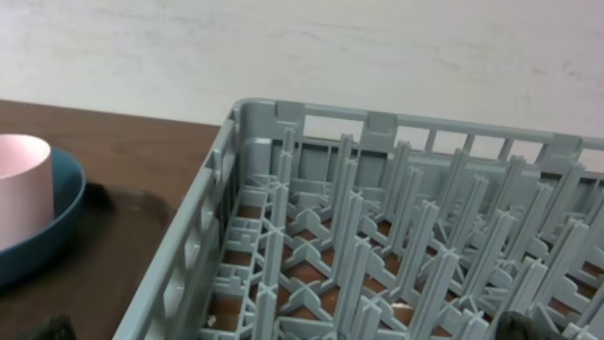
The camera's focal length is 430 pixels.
If you stretched a string from the spot at pixel column 252, row 262 straight to the spot at pixel column 252, row 216, how long would it be, in inches?
Roughly 3.1 inches in a straight line.
Tell me the distance from the viewpoint to the spot at pixel column 252, row 216. Answer in inches.
Estimated at 16.3 inches.
I need to know: is the spot at pixel column 234, row 169 nearer the camera than the spot at pixel column 359, row 66 is?
yes
How far would I have to move to get from the spot at pixel column 263, row 136 to the spot at pixel column 369, row 287 in a straight line, in inches?
~7.3 inches
